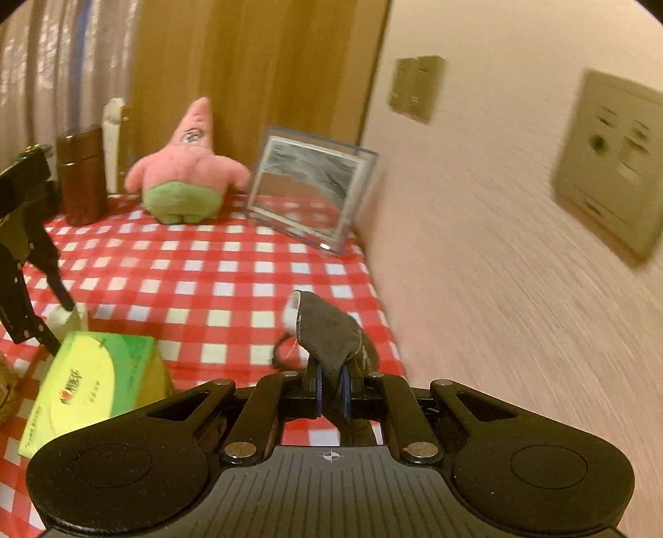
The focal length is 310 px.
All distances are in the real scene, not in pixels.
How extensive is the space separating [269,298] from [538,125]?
0.361 meters

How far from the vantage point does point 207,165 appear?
0.491 meters

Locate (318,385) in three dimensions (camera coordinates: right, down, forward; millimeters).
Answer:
(-4, 34, 101)

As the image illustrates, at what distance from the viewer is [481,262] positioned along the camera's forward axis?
23.3 cm

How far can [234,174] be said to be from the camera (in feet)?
1.741

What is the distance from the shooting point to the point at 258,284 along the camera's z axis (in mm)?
427

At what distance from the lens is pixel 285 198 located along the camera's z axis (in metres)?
0.525

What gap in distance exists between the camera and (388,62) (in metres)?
0.460

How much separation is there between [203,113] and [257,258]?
0.328 metres

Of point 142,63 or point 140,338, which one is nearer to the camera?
point 140,338

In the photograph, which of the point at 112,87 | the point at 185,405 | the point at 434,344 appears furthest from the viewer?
the point at 112,87

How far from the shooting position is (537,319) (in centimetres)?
16.8

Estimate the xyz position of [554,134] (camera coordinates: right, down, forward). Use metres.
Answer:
(0.147, -0.100, 0.146)

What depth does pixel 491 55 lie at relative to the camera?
7.67 inches

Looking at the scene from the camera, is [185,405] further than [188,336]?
No

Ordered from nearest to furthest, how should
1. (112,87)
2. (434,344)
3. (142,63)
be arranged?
(434,344)
(142,63)
(112,87)

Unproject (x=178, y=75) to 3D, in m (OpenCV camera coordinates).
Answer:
(-0.310, -0.431, 0.471)

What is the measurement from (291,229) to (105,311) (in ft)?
1.102

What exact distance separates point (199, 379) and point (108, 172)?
3.771ft

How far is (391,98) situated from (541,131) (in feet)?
1.149

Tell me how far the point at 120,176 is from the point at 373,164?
1.021 metres

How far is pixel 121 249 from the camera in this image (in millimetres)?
438

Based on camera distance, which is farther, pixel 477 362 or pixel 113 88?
pixel 113 88
